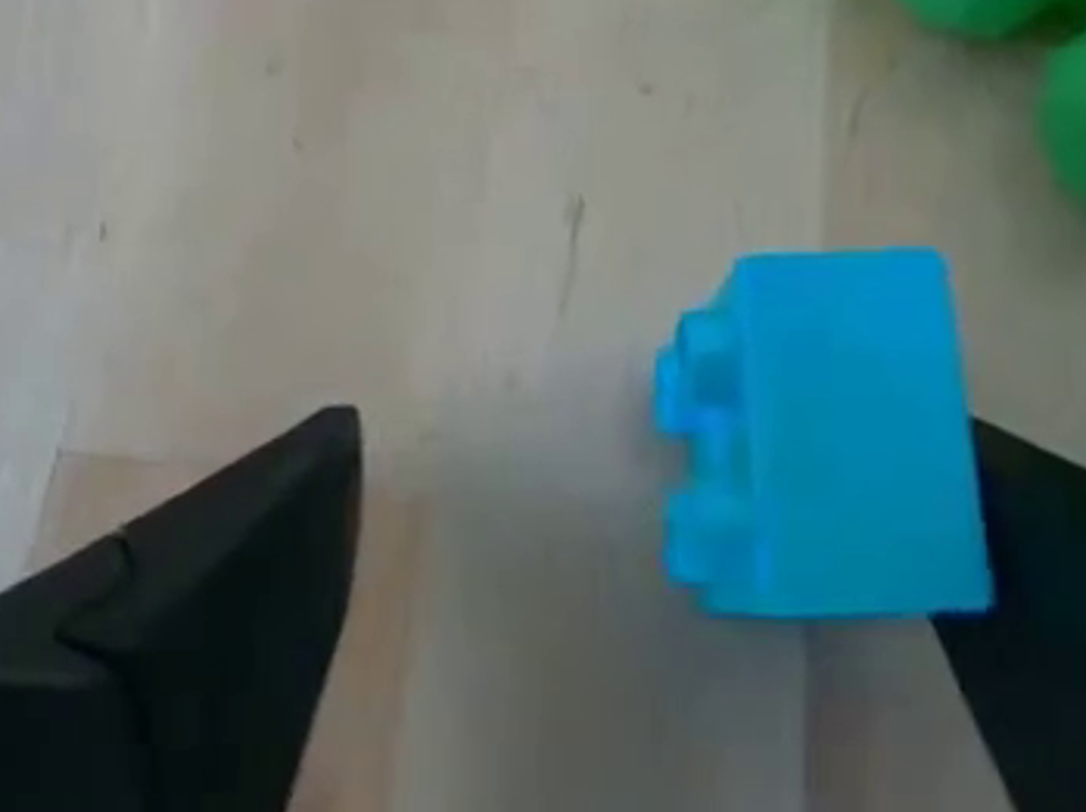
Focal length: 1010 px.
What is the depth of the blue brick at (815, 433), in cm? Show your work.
True span ≈ 3.1 cm
Edge pixels: (800, 253), (832, 618)
Span in the image = √((832 − 800)² + (618 − 253)²) = 366 px
Distance from the camera = focal length × true span / span in the image = 1010 × 3.1 / 366 = 8.6 cm
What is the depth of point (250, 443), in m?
0.117
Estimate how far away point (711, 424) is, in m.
0.095
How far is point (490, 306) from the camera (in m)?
0.123
